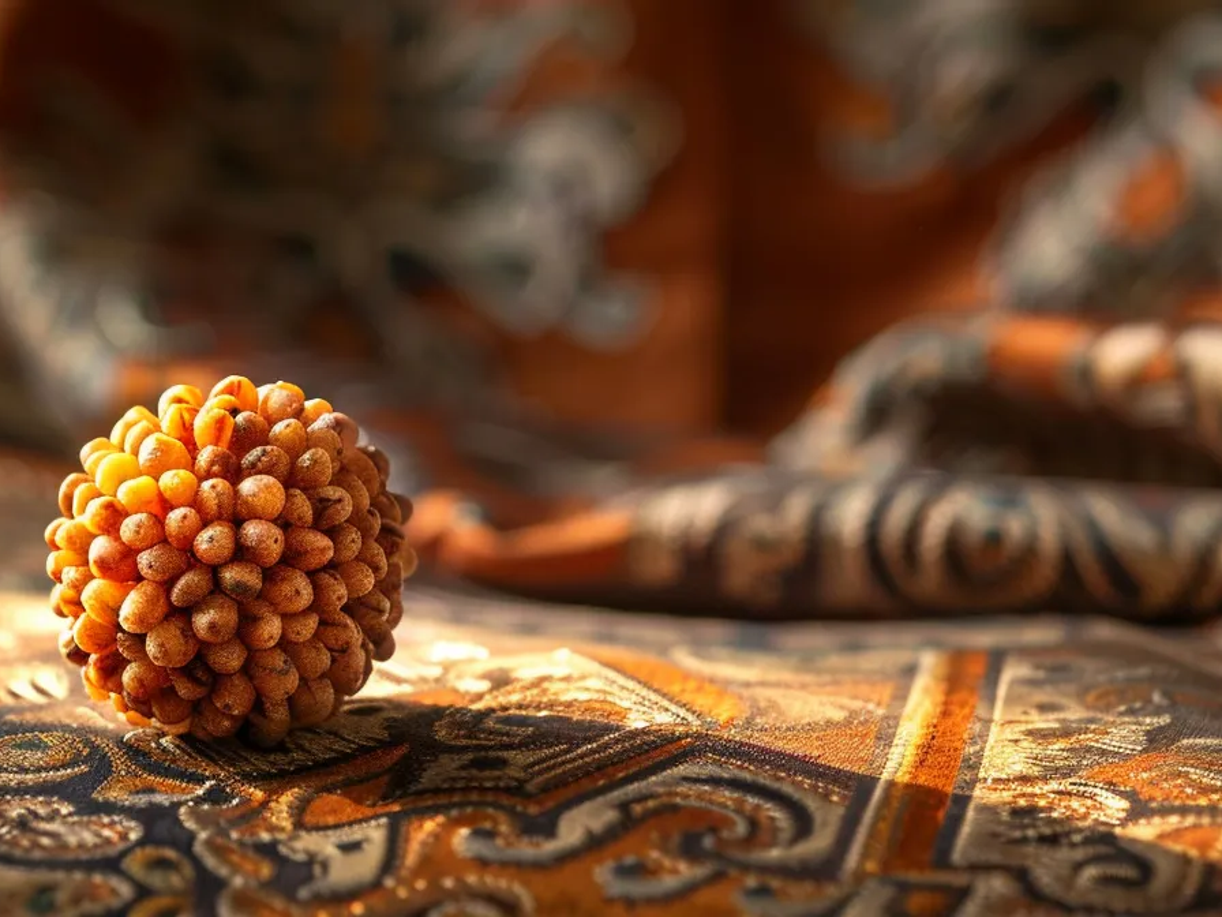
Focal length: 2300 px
| the brown rudraksha seed at (231,564) z distance from camera | 13.5 centimeters. |
| the spot at pixel (997,572) z distance from camera | 19.6 centimeters. |
| the spot at pixel (225,546) z distance from camera | 13.4 centimeters. |
| the spot at pixel (218,661) z distance from camera | 13.6 centimeters. |
| the spot at pixel (128,646) z distance from camera | 13.8 centimeters. |
| direct distance the brown rudraksha seed at (231,564)–the spot at pixel (225,546) | 0.2 centimeters. |
| real distance the spot at pixel (128,646) to the spot at pixel (218,661) | 0.6 centimeters. |
